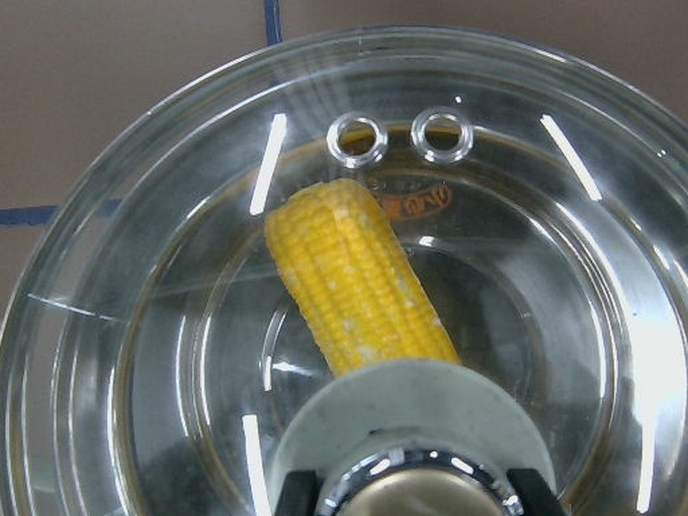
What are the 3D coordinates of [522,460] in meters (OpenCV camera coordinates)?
(0.045, 0.052, 0.157)

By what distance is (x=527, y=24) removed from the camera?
12.85 inches

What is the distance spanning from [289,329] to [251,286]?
0.034 meters

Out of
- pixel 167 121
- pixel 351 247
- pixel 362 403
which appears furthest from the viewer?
pixel 351 247

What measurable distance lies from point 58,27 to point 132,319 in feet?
0.652

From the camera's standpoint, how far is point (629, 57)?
32.3cm

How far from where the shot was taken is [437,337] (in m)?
0.248

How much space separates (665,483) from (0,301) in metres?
0.341

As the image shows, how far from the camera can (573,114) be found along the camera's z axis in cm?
20.4

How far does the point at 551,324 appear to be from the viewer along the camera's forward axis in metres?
0.287

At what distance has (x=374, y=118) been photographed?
22.4 cm

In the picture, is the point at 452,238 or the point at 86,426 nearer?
the point at 86,426

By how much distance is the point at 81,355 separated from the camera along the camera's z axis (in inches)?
8.85

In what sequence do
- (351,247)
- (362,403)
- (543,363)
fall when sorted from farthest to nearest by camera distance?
(543,363)
(351,247)
(362,403)

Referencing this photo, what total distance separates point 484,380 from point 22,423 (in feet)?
0.498

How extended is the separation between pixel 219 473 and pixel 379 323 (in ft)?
0.378

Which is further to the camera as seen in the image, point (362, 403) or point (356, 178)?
point (356, 178)

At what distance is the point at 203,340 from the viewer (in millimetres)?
289

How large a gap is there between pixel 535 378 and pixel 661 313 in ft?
0.247

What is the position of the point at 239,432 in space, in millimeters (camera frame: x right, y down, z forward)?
(-50, 84, 300)

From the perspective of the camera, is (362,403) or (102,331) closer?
(362,403)

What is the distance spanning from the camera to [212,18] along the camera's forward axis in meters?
0.340

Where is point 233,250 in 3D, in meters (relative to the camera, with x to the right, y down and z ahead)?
(-0.047, -0.003, 0.266)
